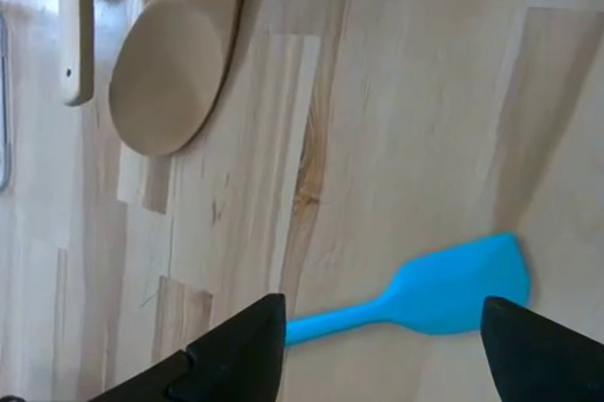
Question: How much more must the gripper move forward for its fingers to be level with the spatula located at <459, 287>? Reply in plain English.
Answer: The approach depth from the fingertips to the spatula located at <459, 287> is about 8.5 centimetres.

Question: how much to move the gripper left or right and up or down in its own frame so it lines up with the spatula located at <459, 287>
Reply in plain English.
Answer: The alignment correction needed for the spatula located at <459, 287> in the gripper's frame is 4.4 centimetres right and 3.3 centimetres down.

